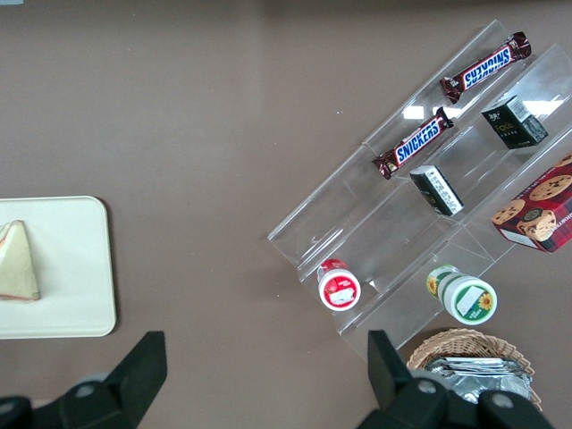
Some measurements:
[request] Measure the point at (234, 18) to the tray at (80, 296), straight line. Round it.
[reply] 21 in
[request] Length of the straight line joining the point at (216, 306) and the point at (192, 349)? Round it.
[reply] 4 in
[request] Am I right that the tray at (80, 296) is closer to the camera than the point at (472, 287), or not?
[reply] no
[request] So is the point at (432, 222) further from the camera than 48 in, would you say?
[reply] no
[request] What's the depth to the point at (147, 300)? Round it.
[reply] 25 in
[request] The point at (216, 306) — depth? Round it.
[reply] 25 in
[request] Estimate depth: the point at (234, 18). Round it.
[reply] 23 in
